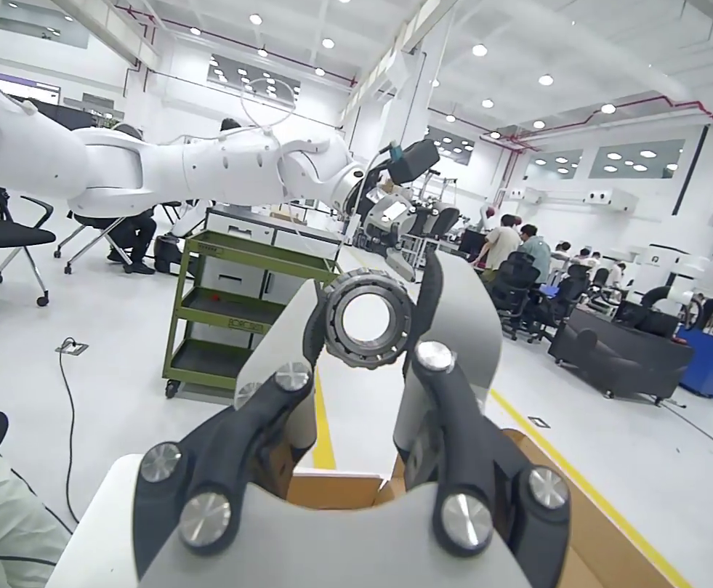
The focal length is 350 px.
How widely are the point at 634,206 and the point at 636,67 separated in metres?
2.46

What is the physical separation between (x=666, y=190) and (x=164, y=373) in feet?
23.11

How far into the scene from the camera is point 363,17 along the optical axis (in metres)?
4.68

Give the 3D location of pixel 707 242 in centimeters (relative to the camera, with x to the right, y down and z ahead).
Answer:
(497.6, -71.9, 458.9)

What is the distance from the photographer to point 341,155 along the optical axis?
0.48m

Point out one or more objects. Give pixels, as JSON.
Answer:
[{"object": "toothed ring", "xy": [367, 329]}]

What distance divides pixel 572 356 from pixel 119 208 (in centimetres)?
354.3

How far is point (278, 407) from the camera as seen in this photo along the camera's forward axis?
0.268ft

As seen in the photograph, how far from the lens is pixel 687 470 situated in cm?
213.3

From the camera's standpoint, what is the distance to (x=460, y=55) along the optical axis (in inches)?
190.64

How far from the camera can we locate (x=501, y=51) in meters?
4.49

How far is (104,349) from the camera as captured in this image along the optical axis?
178.0 cm

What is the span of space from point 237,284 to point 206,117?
5804 millimetres

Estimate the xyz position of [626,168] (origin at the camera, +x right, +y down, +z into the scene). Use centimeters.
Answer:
(462.8, -215.4, 567.2)

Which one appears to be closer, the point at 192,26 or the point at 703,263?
the point at 703,263

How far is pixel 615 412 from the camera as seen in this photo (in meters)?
2.75

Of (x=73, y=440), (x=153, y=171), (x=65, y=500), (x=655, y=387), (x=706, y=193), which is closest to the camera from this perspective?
(x=153, y=171)

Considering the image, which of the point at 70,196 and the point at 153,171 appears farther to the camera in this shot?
the point at 153,171
